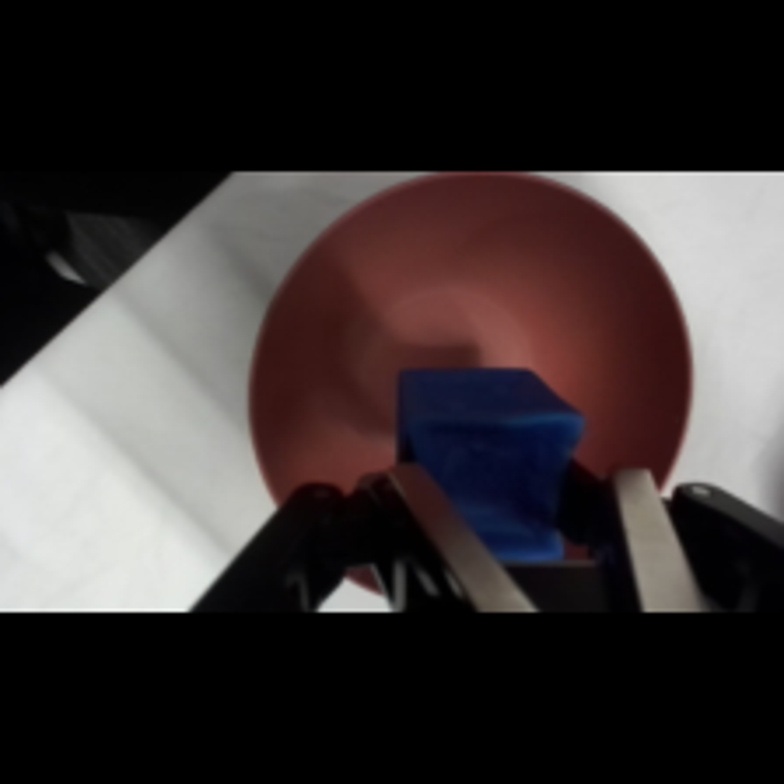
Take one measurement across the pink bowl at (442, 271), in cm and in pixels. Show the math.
Real size ≈ 16.0 cm
Edges: (259, 342), (683, 322)
Size in pixels = √((683 - 259)² + (342 - 322)²) = 424 px
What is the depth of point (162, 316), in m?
0.207
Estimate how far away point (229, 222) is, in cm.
20.1
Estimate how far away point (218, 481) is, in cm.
22.2
